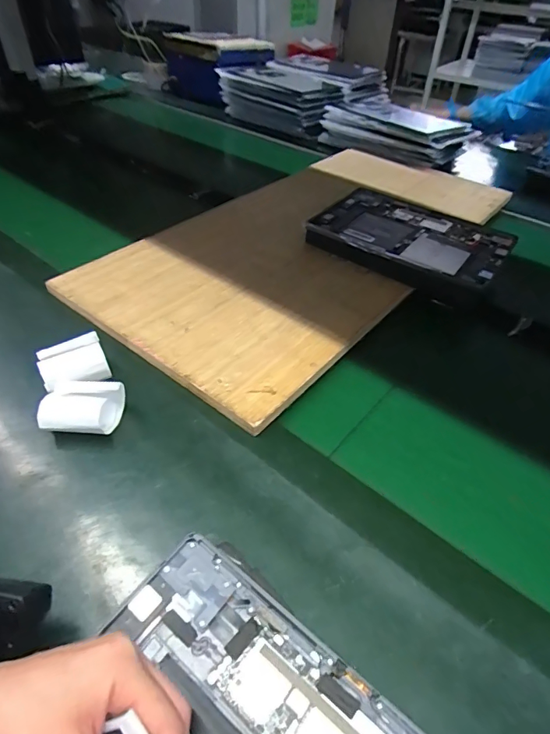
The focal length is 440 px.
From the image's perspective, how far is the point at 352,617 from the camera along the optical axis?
30.4 cm

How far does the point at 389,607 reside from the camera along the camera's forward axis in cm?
30.8

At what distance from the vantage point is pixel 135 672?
8.03 inches

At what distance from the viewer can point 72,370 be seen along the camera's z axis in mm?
412

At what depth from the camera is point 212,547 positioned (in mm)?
309

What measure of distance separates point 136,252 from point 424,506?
18.72 inches

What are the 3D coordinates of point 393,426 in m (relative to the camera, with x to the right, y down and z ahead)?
(0.118, 0.059, 0.432)

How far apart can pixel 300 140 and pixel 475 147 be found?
0.573 meters

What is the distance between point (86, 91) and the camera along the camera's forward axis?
121.1 cm

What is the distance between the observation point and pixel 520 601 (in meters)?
0.305

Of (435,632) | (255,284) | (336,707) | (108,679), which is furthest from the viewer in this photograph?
(255,284)

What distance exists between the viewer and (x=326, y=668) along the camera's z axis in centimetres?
26.2

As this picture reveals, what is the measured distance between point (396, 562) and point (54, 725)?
235 mm

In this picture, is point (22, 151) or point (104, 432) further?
point (22, 151)

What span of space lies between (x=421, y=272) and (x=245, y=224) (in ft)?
0.872

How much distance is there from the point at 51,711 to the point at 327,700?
149mm

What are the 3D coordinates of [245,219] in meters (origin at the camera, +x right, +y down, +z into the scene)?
(-0.044, -0.225, 0.665)

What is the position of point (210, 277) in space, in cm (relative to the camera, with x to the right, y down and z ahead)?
(-8.2, -11.5, 56.1)

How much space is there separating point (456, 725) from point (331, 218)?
57.8 centimetres

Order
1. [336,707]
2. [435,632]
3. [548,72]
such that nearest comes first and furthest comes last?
[336,707] < [435,632] < [548,72]

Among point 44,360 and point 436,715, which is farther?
point 44,360

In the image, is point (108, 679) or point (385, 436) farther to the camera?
point (385, 436)

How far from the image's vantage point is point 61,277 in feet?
1.810
